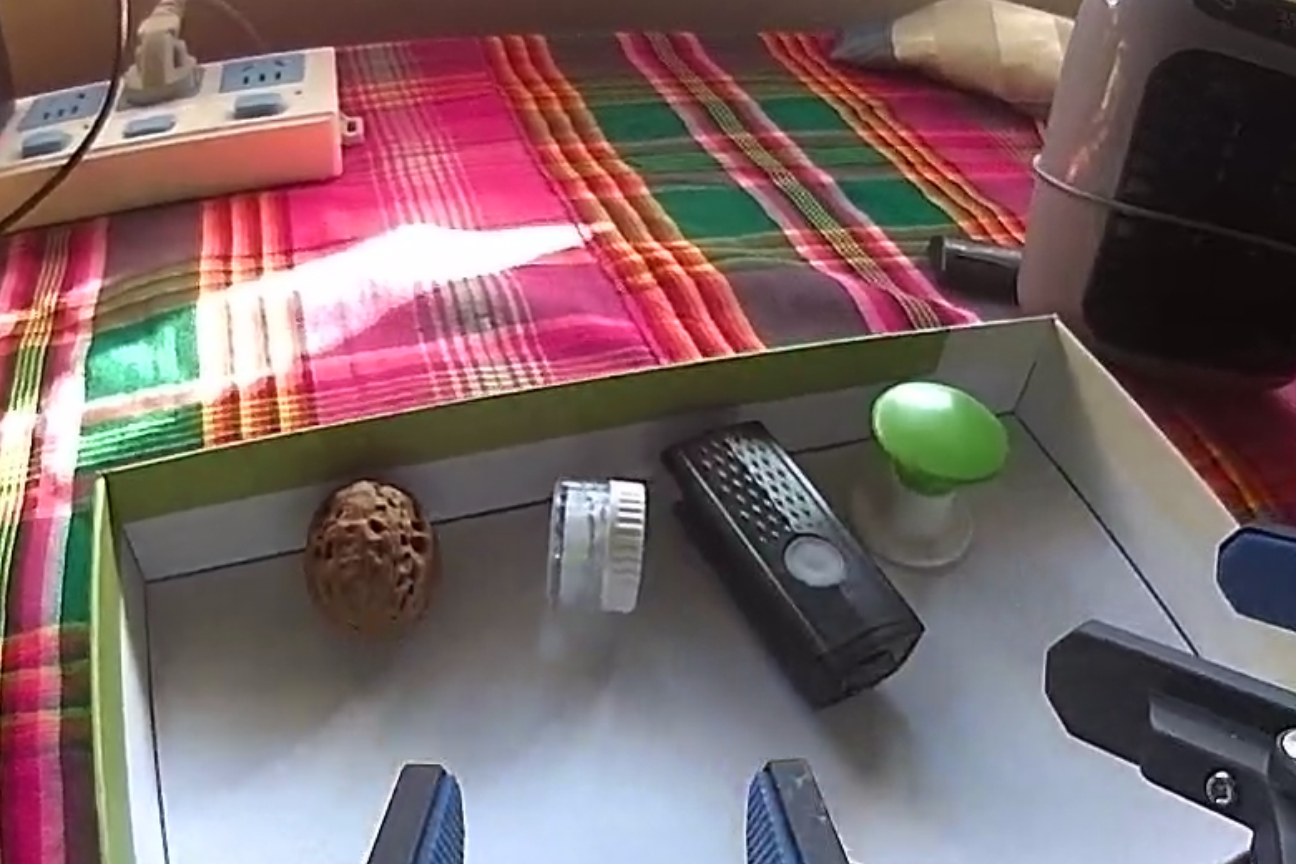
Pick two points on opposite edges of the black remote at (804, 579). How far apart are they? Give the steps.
True size ≈ 6.6 cm
Edge pixels: (701, 434), (878, 682)
Size in the image = √((878 - 701)² + (682 - 434)²) = 305 px
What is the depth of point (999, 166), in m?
0.400
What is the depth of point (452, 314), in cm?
28.7
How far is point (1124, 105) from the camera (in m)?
0.234
